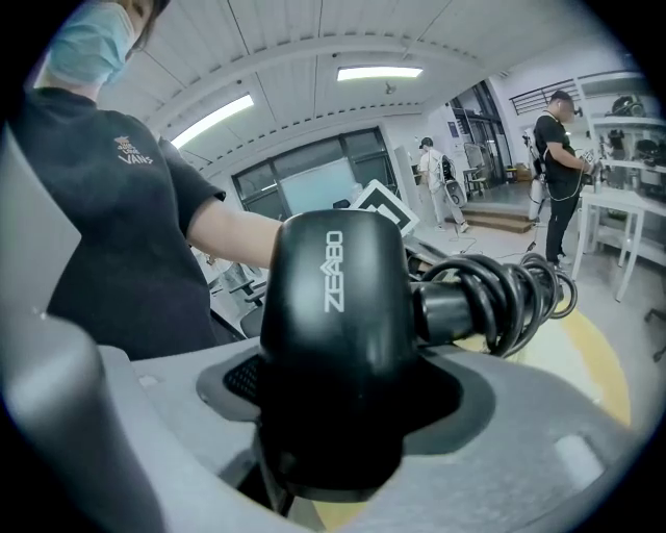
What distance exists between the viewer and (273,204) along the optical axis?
3.534 meters

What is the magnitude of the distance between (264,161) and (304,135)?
113.2 centimetres

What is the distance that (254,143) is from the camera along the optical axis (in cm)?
266.8

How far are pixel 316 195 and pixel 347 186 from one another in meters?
0.749

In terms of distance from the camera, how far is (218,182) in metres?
2.977

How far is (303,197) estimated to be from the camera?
355.9cm

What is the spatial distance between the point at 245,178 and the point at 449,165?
14.512 feet

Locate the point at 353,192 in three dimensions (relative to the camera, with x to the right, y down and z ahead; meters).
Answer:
(0.338, -1.418, 2.991)

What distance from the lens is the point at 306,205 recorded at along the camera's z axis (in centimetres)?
362.1

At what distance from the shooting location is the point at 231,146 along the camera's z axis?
7.808 feet

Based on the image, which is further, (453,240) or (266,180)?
(266,180)

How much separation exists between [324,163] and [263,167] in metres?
1.452

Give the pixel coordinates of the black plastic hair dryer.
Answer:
(331, 343)

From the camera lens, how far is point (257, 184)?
132.20 inches

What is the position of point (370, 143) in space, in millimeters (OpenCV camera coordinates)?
(842, -2922, 3267)

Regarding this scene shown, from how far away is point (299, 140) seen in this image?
289.0cm
